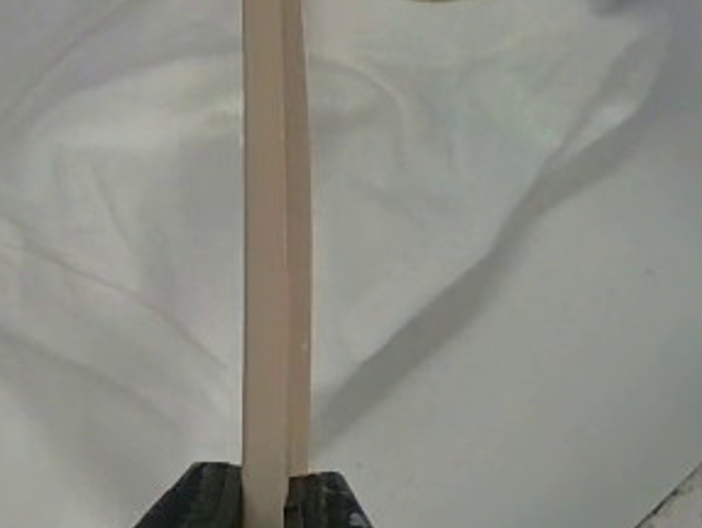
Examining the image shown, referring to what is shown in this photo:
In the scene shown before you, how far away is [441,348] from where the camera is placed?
1.458 ft

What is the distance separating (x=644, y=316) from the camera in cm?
49.4

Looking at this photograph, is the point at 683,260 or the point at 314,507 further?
the point at 683,260

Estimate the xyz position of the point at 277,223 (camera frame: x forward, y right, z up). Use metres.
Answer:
(0.150, -0.012, 0.006)

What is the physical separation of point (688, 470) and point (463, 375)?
0.131m

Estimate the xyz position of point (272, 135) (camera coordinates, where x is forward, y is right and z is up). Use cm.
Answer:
(15.5, -1.3, 2.0)

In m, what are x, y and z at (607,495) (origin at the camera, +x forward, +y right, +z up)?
(0.456, 0.123, -0.111)

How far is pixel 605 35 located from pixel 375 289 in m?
0.162

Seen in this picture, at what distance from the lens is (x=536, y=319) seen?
469 mm

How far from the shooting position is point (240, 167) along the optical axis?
36.8 cm

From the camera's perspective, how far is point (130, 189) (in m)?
0.359

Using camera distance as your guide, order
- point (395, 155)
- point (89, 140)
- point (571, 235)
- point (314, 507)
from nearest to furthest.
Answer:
point (314, 507), point (89, 140), point (395, 155), point (571, 235)

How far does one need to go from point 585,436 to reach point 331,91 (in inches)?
8.19

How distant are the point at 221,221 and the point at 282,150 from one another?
204 mm

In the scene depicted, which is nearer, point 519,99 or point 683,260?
point 519,99

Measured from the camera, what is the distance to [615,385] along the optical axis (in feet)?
1.557

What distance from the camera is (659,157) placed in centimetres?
52.7

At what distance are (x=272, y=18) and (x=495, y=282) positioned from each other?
1.034ft

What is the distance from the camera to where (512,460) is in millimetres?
441

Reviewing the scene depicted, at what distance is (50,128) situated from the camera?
1.173 ft

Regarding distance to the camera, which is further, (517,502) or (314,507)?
(517,502)

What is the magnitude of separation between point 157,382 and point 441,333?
0.149m

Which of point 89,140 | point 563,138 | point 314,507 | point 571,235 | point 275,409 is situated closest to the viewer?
point 314,507
